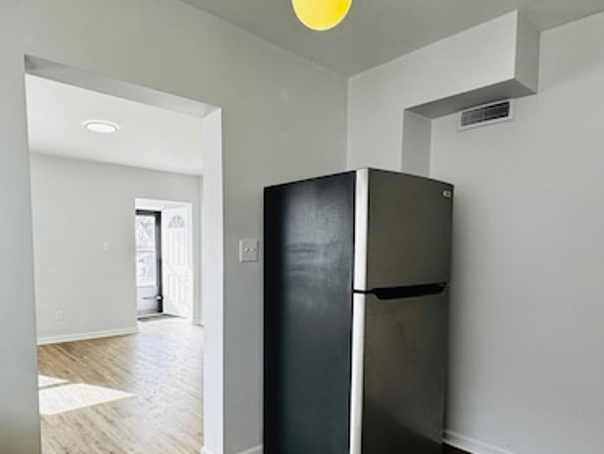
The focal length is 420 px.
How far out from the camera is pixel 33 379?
1565mm

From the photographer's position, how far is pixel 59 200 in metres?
5.51

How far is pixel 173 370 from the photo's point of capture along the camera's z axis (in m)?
4.19

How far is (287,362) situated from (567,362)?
1.54m

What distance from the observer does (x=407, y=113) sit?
9.22 feet

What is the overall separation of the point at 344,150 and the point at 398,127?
0.42m

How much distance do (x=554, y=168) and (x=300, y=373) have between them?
1783 mm

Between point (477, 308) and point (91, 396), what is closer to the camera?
point (477, 308)

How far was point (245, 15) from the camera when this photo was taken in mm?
2340

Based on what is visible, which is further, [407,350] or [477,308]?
[477,308]

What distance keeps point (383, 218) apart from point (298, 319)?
0.69m

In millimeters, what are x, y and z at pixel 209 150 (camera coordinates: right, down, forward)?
(-532, -408, 2405)

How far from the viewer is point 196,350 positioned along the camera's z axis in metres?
5.02

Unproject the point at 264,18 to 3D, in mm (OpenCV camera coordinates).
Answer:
(-211, -1061, 2372)

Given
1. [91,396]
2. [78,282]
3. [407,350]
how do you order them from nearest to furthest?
[407,350] < [91,396] < [78,282]

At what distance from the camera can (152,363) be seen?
442 cm

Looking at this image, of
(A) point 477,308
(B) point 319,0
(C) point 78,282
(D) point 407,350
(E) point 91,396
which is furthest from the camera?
(C) point 78,282

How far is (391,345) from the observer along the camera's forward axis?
200 centimetres

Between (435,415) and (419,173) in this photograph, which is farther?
(419,173)

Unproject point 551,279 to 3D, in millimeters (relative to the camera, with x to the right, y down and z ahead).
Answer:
(1379, 314, 2408)

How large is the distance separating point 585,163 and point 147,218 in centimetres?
729

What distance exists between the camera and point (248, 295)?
7.83 feet

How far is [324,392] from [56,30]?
1.99m
